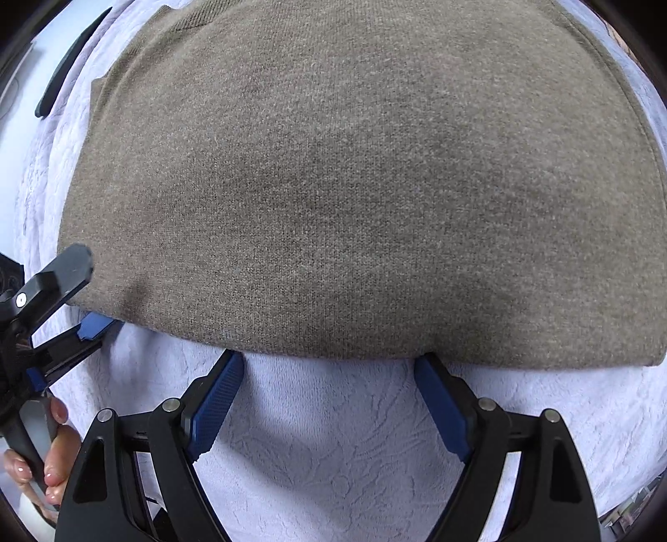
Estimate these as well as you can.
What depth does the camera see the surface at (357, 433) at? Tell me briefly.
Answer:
Depth: 103 millimetres.
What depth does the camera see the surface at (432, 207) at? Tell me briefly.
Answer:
Depth: 91 millimetres.
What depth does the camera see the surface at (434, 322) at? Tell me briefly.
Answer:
Depth: 97 millimetres.
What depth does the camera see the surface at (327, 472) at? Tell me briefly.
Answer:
Depth: 102 millimetres.
